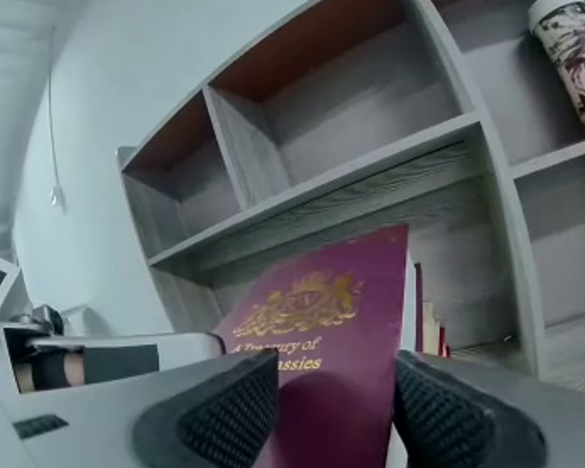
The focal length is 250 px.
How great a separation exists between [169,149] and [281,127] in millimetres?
245

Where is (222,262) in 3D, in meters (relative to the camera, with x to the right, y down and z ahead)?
(-0.157, 0.064, 0.575)

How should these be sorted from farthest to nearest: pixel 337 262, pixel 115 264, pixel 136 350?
pixel 115 264, pixel 337 262, pixel 136 350

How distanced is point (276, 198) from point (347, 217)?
0.447 ft

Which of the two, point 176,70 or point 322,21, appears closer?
point 322,21

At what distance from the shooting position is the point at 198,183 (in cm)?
57.8

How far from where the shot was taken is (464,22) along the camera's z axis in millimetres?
257

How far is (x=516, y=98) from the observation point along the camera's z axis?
0.819 ft

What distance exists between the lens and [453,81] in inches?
8.74

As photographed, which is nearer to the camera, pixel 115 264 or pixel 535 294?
pixel 535 294

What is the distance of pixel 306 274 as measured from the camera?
7.27 inches

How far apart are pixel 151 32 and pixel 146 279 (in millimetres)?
760

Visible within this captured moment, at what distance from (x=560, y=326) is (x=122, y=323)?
1.386 metres

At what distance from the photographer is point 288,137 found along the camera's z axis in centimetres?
44.8

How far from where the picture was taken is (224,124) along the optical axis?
360 millimetres

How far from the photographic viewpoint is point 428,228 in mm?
358

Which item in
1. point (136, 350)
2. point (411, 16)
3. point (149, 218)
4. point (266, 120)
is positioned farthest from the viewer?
point (149, 218)

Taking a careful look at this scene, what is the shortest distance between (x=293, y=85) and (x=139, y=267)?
739mm

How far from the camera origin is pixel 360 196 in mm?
381

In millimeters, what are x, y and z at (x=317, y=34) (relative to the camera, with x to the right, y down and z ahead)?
(25, -281, 303)

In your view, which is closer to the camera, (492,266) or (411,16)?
(411,16)

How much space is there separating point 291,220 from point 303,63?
0.266 metres

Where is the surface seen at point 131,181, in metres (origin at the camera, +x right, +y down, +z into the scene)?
(-0.361, -0.112, 0.532)
